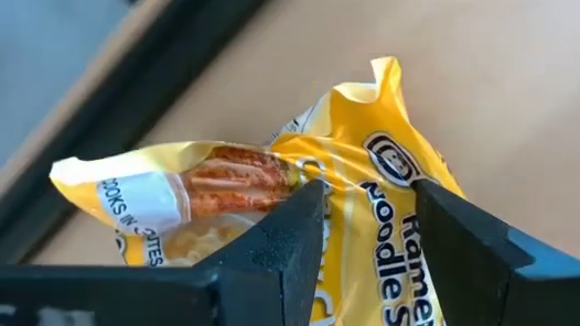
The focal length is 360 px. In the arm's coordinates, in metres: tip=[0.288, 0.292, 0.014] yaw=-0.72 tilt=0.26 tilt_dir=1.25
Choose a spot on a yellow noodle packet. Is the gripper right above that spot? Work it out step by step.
Yellow noodle packet: at (350, 192)
Where the gripper would land: (369, 193)
Gap right in the picture ≈ -0.005 m
Gap up in the picture ≈ 0.003 m
Picture right, in the arm's axes = (cos(yaw), sin(yaw)) = (cos(-0.72), sin(-0.72)) = (0.752, -0.659)
Picture up, in the arm's axes = (-sin(yaw), cos(yaw)) = (0.659, 0.752)
Move = gap right * picture right + gap up * picture up = -0.005 * (0.752, -0.659) + 0.003 * (0.659, 0.752) = (-0.002, 0.006) m
Target = tip + move = (0.288, 0.292) + (-0.002, 0.006) = (0.286, 0.298) m
Length of the move = sqrt((-0.002)^2 + 0.006^2) = 0.006 m
Lined up (within 0.02 m)? 0.006 < 0.02, so yes
